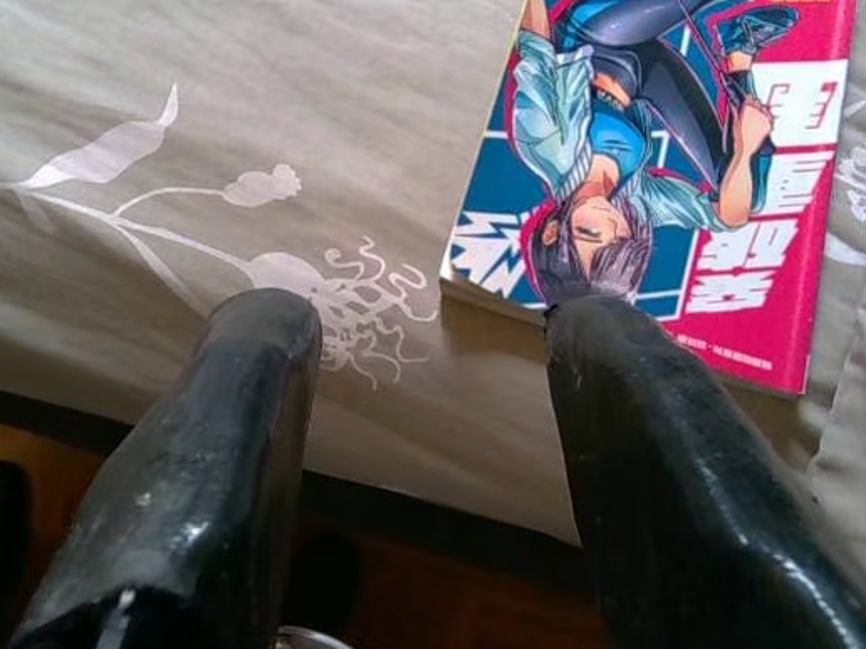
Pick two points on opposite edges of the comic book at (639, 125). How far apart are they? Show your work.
Real size ≈ 14.5 cm
Endpoints: (500, 85), (831, 182)
Size in pixels = √((831 - 500)² + (182 - 85)²) = 345 px
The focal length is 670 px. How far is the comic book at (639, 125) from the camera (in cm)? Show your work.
Distance = focal length × real size / size in pixels = 670 × 14.5 / 345 = 28.2 cm
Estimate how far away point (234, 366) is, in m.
0.07
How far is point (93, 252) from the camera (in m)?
0.27
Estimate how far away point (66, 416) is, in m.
0.33
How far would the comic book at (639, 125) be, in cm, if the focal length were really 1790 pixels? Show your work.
Distance = focal length × real size / size in pixels = 1790 × 14.5 / 345 = 75.2 cm
